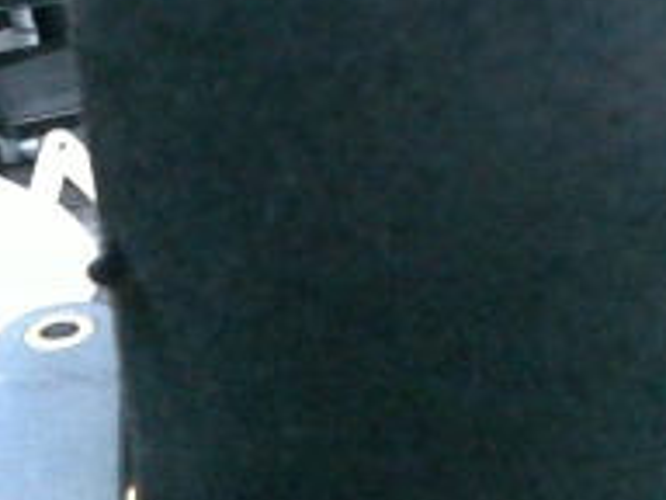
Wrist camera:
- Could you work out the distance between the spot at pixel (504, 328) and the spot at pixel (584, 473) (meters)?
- 0.013 m
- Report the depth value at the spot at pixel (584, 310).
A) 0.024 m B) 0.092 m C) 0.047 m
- C
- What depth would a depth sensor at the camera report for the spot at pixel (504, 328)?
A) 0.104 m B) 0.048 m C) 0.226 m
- B
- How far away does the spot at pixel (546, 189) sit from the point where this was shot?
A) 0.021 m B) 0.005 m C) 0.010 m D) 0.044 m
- D
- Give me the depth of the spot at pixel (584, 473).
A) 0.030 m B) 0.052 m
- B
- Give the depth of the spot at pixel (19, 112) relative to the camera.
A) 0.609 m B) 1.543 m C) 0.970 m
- B
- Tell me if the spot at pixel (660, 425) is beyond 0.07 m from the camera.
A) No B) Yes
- A
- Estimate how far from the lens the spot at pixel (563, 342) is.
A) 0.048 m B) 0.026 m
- A
